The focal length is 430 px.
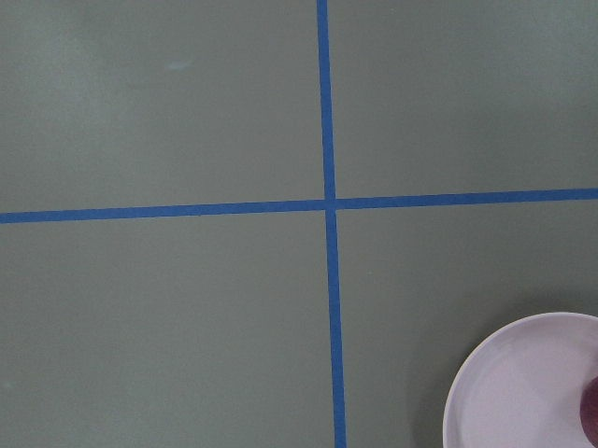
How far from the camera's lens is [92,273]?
408 millimetres

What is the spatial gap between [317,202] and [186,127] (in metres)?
0.145

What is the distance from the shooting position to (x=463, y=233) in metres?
0.394

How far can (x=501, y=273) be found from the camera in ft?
1.277

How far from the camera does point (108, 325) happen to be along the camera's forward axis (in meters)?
0.403

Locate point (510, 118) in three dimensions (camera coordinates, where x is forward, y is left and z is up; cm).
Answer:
(40.1, -19.6, 10.0)

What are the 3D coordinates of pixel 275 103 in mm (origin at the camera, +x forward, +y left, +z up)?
(414, 23, 117)

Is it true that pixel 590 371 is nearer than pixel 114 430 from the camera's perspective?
Yes

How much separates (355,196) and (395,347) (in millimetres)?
141

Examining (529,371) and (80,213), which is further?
(80,213)

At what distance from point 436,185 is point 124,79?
0.316 metres

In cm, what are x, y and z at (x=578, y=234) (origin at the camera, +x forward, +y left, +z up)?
(38.9, -25.2, -0.8)

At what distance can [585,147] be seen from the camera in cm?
39.5

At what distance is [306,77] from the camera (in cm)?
41.4

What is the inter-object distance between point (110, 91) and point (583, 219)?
459 mm

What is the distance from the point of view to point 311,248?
1.312ft

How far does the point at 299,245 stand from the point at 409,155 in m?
0.133

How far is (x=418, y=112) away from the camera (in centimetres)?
40.6

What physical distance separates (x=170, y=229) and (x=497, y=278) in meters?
0.303

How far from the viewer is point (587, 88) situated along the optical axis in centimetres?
40.0
